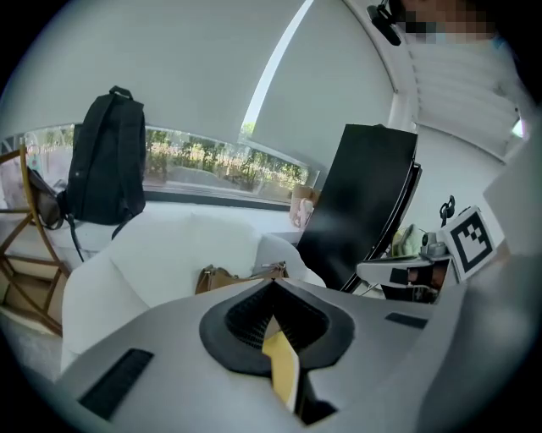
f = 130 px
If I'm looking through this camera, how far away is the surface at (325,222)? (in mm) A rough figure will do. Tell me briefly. Roughly 641mm.
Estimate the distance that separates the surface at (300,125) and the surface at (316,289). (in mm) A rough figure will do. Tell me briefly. Around 840mm.
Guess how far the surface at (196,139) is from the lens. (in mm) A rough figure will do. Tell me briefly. I'd estimate 578mm.
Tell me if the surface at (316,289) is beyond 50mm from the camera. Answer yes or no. yes
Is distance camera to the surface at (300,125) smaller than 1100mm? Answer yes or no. yes
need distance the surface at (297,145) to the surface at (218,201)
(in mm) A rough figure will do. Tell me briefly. I get 590mm.
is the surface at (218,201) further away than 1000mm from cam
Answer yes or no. no
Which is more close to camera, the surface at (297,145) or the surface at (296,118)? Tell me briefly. Closer: the surface at (296,118)
